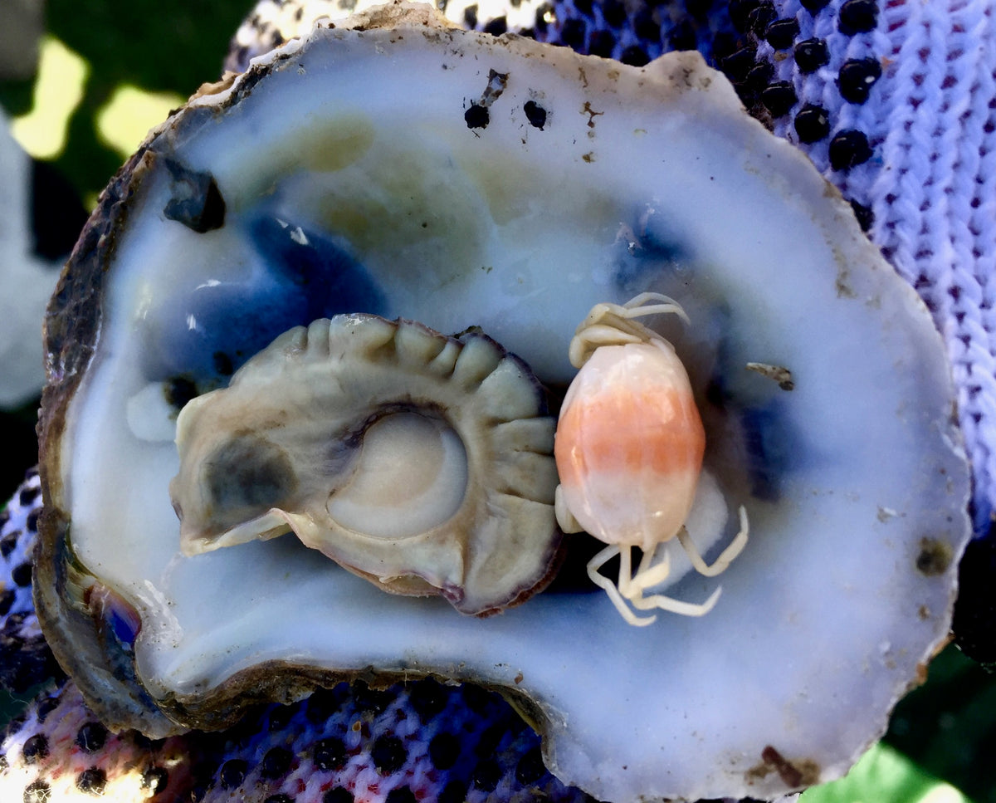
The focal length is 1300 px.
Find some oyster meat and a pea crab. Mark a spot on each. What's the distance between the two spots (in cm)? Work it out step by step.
Oyster meat: pixel (362, 467), depth ≈ 11.7 cm
Pea crab: pixel (634, 454), depth ≈ 10.3 cm
Difference across the image ≈ 2.3 cm
Depth difference = 11.7 − 10.3 = 1.4 cm
Total distance = √(difference across the image² + depth difference²) = √(2.3² + 1.4²) = 2.7 cm
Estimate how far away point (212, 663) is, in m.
0.12
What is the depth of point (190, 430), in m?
0.11
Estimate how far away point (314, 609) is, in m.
0.12
